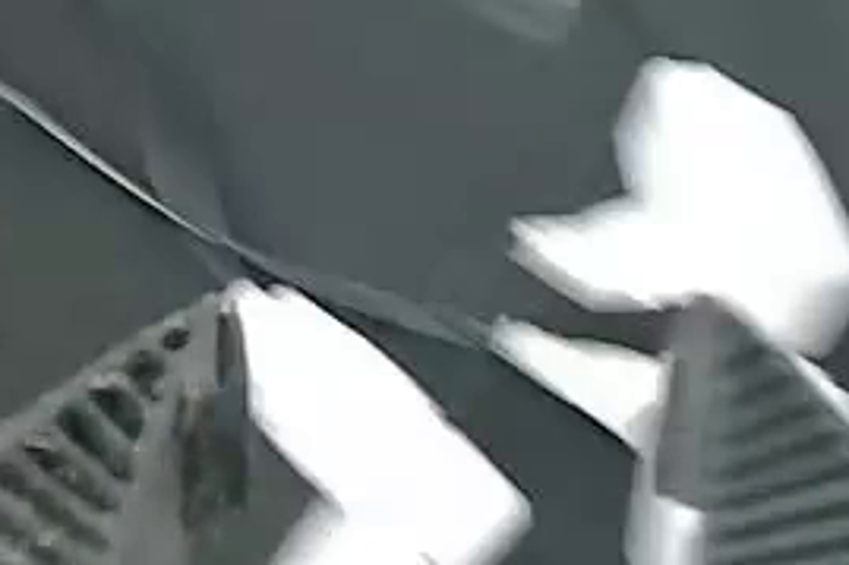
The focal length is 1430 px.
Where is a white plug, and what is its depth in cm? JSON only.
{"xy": [727, 216], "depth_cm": 30.4}
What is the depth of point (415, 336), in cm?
30.6
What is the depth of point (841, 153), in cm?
33.9
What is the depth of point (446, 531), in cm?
28.2
